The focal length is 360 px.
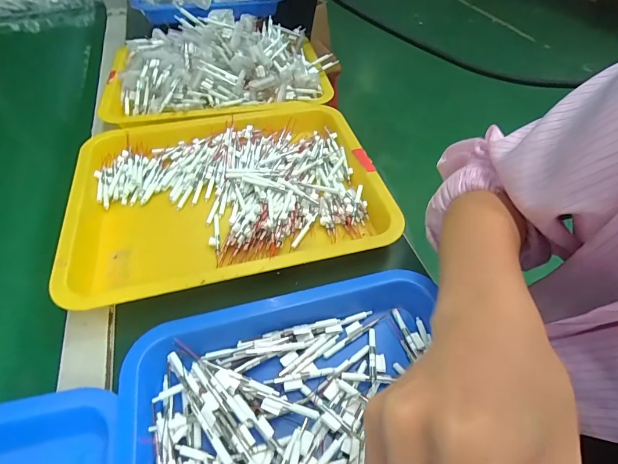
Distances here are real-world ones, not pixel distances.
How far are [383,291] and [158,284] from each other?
0.654 feet

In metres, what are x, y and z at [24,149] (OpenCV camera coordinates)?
(-0.748, -0.218, 0.943)

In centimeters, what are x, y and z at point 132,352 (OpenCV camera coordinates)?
(-13.5, 9.2, 27.3)

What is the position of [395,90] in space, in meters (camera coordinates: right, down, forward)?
(0.391, -0.633, 1.612)

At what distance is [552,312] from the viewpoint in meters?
0.279

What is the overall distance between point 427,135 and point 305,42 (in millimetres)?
1137

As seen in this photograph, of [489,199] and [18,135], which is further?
[18,135]

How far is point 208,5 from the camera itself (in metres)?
0.582

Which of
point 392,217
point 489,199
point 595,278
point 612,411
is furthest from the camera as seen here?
point 392,217

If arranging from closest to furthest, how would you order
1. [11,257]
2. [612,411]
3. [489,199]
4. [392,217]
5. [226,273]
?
1. [612,411]
2. [489,199]
3. [226,273]
4. [392,217]
5. [11,257]

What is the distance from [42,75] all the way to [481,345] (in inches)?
47.21

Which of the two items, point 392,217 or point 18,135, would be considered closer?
point 392,217

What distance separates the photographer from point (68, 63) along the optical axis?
3.143ft

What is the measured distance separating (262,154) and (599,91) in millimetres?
319

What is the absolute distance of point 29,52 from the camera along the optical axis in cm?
89.9

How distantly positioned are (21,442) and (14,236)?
2.759 ft

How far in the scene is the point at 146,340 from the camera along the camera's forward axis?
27.7 centimetres

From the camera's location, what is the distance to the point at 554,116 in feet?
0.785

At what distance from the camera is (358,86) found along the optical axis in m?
1.632

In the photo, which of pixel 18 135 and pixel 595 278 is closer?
pixel 595 278

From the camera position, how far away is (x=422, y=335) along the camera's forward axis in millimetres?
305

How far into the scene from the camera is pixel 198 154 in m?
0.446

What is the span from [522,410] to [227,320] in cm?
22.3
